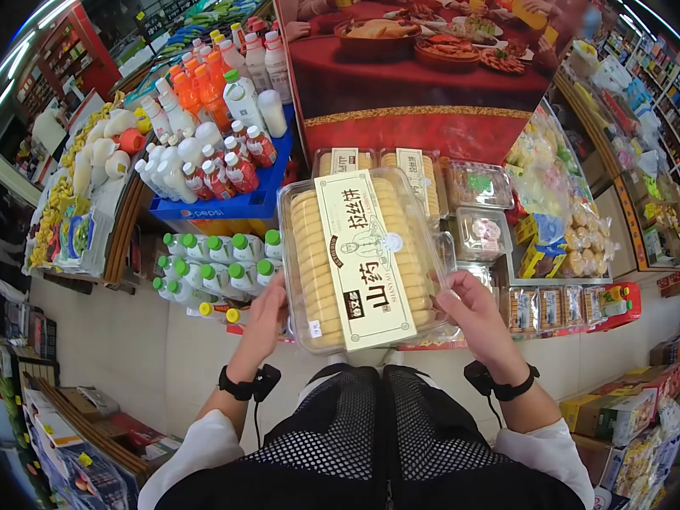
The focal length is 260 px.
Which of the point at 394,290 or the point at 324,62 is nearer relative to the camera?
the point at 394,290

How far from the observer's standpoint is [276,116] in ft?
2.227

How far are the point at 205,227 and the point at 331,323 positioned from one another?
0.781m

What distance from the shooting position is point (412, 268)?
0.336m

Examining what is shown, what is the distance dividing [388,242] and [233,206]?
520 mm

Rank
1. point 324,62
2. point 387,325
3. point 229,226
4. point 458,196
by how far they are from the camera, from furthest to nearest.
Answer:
point 229,226, point 458,196, point 324,62, point 387,325

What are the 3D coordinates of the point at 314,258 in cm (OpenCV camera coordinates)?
(-3.5, 0.5, 34.7)

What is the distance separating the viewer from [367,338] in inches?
11.68

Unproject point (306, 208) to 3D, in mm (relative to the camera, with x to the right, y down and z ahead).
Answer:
(-49, -68, 379)

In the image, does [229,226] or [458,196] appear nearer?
[458,196]

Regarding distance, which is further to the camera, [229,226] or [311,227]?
[229,226]

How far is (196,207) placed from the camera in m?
0.694

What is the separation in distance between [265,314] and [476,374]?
0.313 metres

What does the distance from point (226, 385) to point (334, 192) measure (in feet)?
1.096

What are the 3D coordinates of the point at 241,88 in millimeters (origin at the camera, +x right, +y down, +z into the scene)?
(-266, -444, 558)

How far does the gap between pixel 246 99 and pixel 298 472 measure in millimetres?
793

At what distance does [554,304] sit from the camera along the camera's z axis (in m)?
0.674

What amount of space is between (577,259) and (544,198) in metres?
0.292

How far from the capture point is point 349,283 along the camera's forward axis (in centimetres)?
32.4

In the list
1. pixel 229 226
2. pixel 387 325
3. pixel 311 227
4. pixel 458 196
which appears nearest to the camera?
pixel 387 325

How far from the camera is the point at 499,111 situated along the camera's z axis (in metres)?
0.560

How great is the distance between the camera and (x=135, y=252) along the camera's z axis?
1.356m

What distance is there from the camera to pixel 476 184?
2.509 ft
